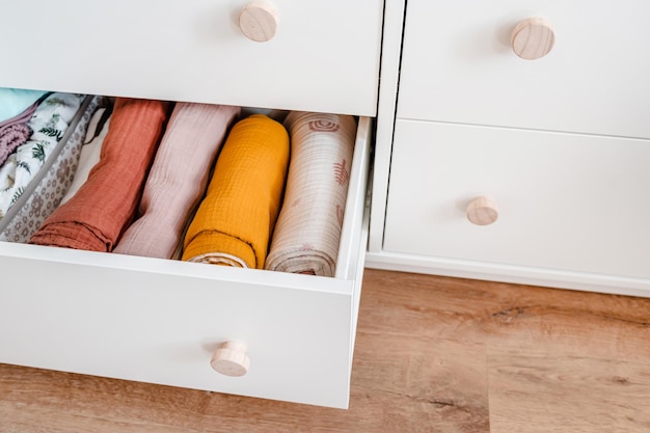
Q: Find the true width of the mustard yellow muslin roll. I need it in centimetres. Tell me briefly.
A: I'd estimate 8.2cm.
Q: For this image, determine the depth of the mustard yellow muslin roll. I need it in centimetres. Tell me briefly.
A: 109.5cm, roughly.
